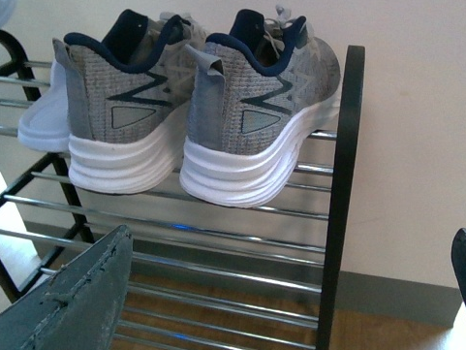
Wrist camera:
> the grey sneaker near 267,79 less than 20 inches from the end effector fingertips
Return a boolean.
True
